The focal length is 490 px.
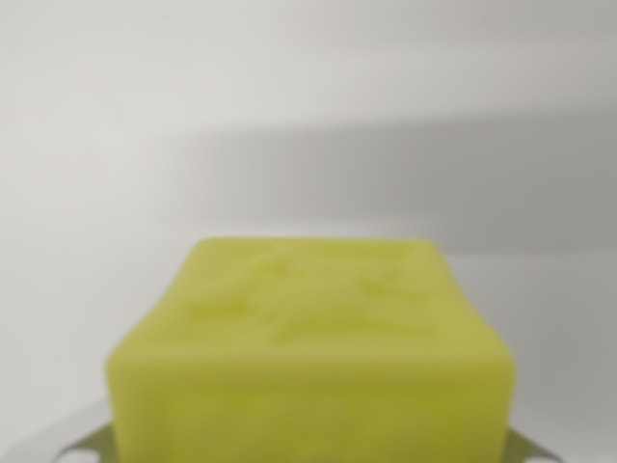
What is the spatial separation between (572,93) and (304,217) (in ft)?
0.404

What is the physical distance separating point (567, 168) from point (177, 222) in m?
0.173

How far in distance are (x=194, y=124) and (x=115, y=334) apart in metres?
0.110

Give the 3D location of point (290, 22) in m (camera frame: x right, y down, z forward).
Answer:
(-0.010, -0.084, 0.196)

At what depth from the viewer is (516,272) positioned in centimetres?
22.7

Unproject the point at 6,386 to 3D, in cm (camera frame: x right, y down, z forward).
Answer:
(-15.6, 7.7, 24.8)

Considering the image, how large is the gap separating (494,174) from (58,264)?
0.202 meters

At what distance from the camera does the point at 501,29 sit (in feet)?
0.643

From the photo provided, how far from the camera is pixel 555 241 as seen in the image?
0.222 m

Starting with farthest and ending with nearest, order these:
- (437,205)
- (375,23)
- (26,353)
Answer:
(26,353), (437,205), (375,23)

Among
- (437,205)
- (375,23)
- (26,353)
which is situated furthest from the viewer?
(26,353)

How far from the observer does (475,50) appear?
199 mm

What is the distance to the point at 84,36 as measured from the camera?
19.9 cm

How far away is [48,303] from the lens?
23.4 cm

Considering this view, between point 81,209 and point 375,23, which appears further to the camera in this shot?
point 81,209

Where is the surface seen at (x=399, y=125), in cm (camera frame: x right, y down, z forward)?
(3.6, -4.6, 20.8)

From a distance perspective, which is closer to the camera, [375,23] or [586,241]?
[375,23]

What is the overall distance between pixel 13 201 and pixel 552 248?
244mm

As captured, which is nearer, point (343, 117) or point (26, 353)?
point (343, 117)

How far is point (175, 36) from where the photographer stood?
199 millimetres

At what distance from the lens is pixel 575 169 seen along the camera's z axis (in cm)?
21.2

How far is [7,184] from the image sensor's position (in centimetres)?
21.8
